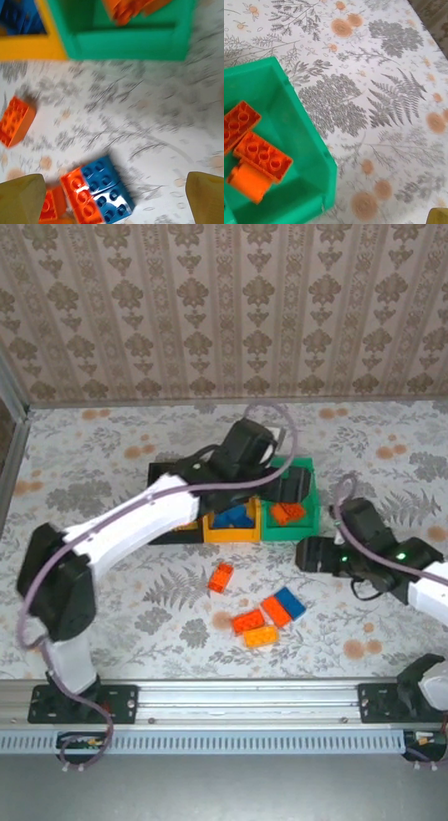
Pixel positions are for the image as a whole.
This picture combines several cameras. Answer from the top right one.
Q: How far past the fingertips, in the pointing direction, is the green bin located at <314, 138>?
A: ~15.4 cm
Q: Exercise: find the lateral displacement from the fingertips to the green bin located at <314, 138>.
A: 1.2 cm right
